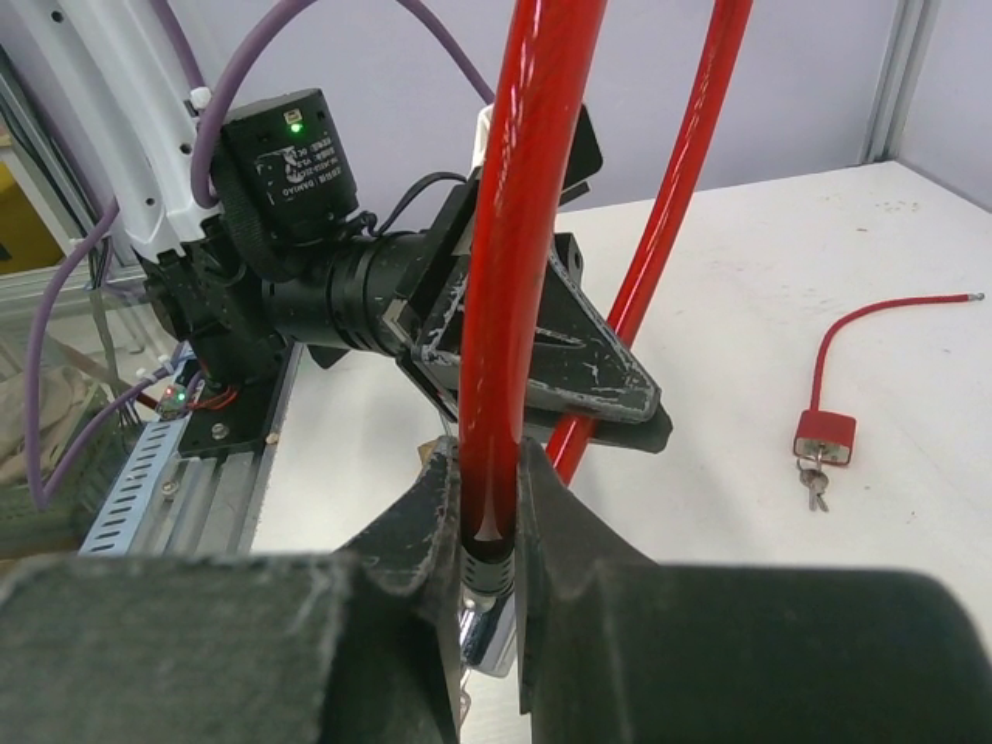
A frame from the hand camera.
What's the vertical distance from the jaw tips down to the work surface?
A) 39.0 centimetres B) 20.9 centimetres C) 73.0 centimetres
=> B
